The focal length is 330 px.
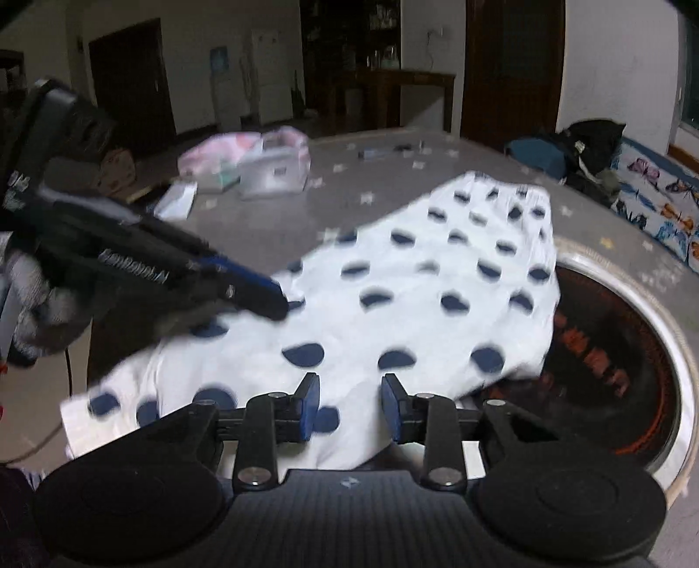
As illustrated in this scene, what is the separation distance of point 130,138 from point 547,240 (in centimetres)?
480.8

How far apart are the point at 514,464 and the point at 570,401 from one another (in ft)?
0.543

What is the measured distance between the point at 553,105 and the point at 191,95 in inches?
165.50

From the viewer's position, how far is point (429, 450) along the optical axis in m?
0.068

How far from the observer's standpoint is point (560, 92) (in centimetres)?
140.9

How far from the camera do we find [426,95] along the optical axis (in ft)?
7.885

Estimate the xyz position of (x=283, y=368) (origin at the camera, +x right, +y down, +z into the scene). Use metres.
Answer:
(-0.033, 0.034, 0.163)

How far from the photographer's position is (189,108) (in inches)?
136.34

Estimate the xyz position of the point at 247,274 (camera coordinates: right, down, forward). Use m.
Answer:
(-0.057, -0.016, 0.179)

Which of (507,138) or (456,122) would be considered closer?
(507,138)

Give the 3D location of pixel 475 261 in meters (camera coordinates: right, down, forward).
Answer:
(0.106, -0.034, 0.255)

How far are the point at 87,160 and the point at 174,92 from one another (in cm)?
463.5

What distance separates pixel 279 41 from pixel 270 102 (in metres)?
0.906

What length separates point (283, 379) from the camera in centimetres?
15.8

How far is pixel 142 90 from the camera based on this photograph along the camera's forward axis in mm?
2955

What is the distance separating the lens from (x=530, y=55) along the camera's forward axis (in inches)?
58.92

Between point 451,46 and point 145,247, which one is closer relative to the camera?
point 145,247

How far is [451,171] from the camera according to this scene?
1.492 feet

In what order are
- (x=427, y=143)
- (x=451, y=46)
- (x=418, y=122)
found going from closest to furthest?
(x=427, y=143) < (x=451, y=46) < (x=418, y=122)

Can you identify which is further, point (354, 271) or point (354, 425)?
point (354, 271)

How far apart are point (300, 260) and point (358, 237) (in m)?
0.057

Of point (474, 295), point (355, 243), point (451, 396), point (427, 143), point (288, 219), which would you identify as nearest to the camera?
point (451, 396)

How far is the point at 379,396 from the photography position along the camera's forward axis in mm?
146
